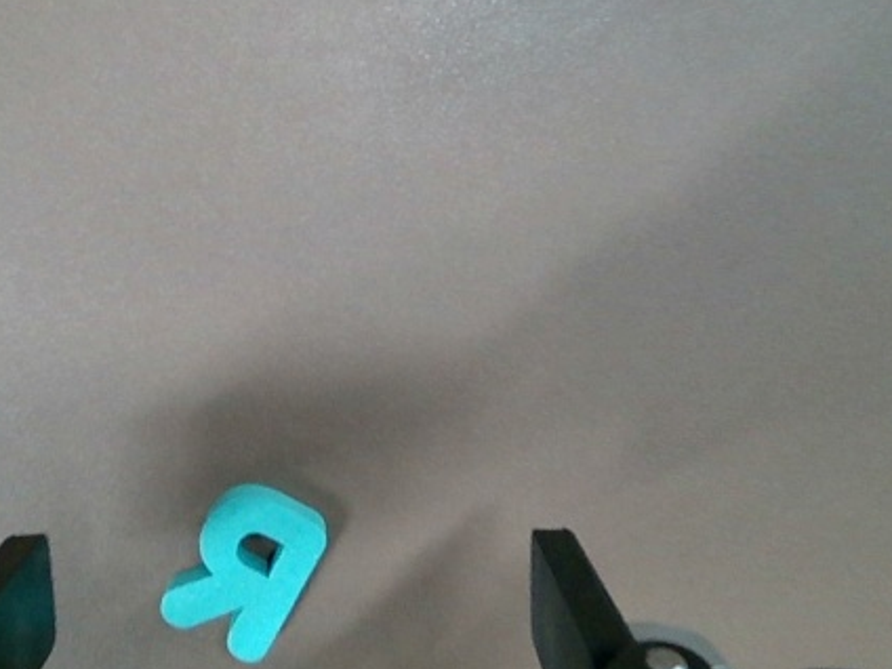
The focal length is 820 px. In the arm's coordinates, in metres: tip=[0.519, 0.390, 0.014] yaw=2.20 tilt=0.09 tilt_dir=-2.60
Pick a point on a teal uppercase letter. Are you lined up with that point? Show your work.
Teal uppercase letter: at (242, 585)
Going straight down, the gripper lands at: (296, 524)
Offset right in the picture ~ -0.012 m
Offset up in the picture ~ -0.013 m
Picture right, in the arm's axes = (cos(yaw), sin(yaw)) = (cos(2.20), sin(2.20)) = (-0.589, 0.808)
Picture up, in the arm's axes = (-sin(yaw), cos(yaw)) = (-0.808, -0.589)
Move = offset right * picture right + offset up * picture up = -0.012 * (-0.589, 0.808) + (-0.013) * (-0.808, -0.589) = (0.018, -0.002) m
Goal = tip + move = (0.519, 0.390) + (0.018, -0.002) = (0.537, 0.388) m
Distance to move = sqrt(0.018**2 + (-0.002)**2) = 0.018 m
Lined up (within 0.02 m)? 0.018 < 0.02, so yes
